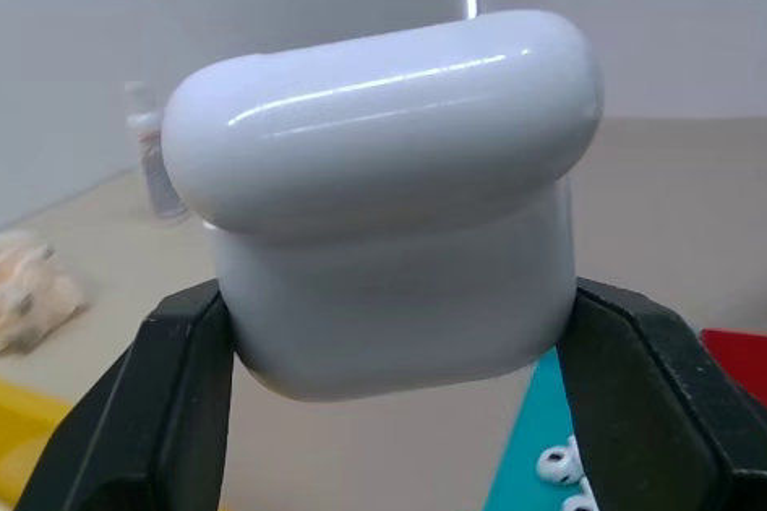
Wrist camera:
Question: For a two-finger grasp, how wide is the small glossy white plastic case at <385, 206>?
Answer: ~0.044 meters

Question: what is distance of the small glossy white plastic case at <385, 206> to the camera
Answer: ~0.072 meters

